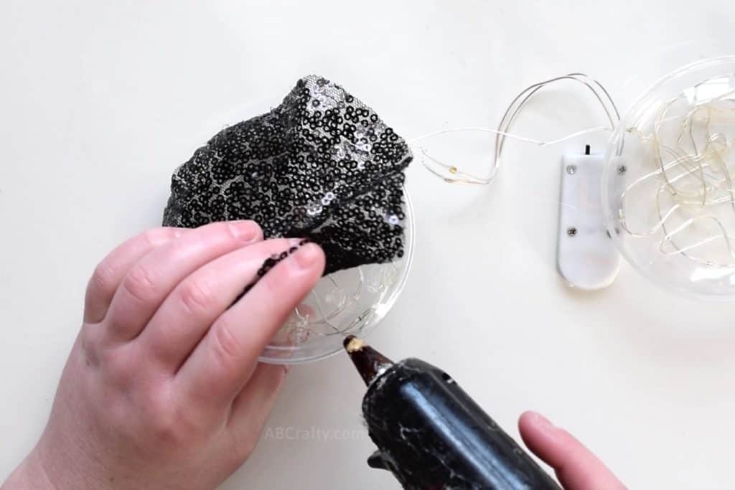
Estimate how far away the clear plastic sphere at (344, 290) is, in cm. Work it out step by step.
Endpoints: (409, 197), (260, 360)
True span ≈ 9.2 cm
Apparent span = √((409 − 260)² + (360 − 197)²) = 221 px
Focal length ≈ 860 px
Distance from the camera = focal length × true span ÷ apparent span = 860 × 9.2 ÷ 221 = 35.8 cm
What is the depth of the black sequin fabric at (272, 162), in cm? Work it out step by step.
Endpoints: (170, 180), (405, 180)
True span ≈ 9.1 cm
Apparent span = 405 − 170 = 235 px
Distance from the camera = focal length × true span ÷ apparent span = 860 × 9.1 ÷ 235 = 33.3 cm
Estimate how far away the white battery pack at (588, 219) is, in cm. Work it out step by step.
Endpoints: (570, 154), (594, 290)
True span ≈ 6.1 cm
Apparent span = √((594 − 570)² + (290 − 154)²) = 138 px
Distance from the camera = focal length × true span ÷ apparent span = 860 × 6.1 ÷ 138 = 38.0 cm
